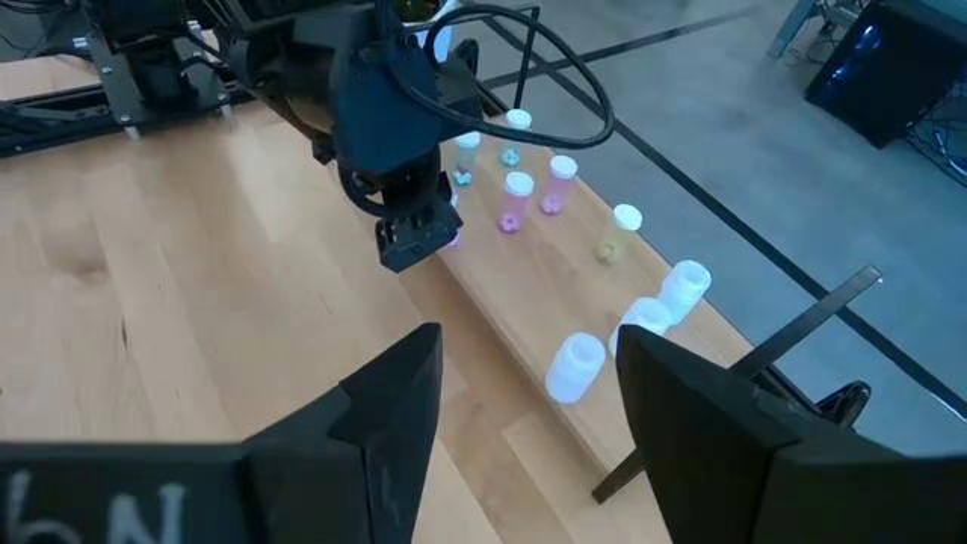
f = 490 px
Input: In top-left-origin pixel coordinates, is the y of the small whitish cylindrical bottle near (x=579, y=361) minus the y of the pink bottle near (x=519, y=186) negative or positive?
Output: Positive.
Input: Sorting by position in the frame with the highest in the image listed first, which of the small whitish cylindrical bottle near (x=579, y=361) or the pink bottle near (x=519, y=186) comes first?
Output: The pink bottle.
